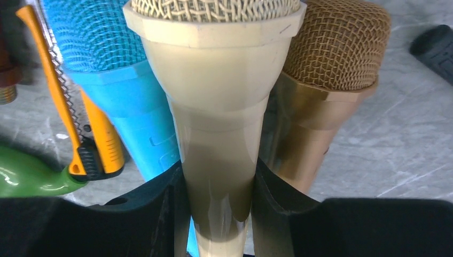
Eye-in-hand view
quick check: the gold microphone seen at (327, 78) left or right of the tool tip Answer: That's right.
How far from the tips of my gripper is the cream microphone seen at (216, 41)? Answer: I'd put it at 9.8 centimeters.
